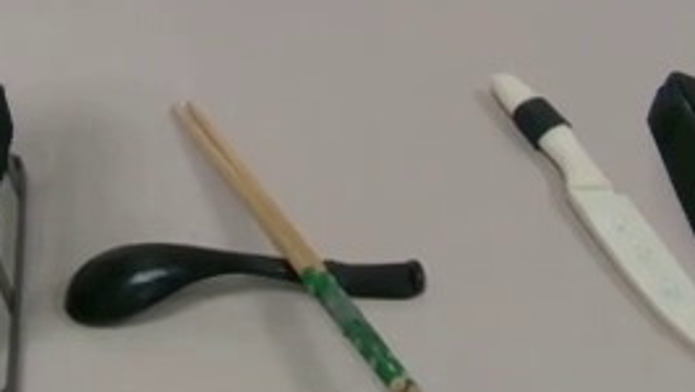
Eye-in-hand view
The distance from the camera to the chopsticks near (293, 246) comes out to 38.7 centimetres.
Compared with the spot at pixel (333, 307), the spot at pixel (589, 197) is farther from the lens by 8.0 centimetres.
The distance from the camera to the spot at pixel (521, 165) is 46.9 centimetres.
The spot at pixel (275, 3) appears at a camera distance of 58.2 centimetres.
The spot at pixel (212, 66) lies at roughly 52.9 centimetres from the camera.
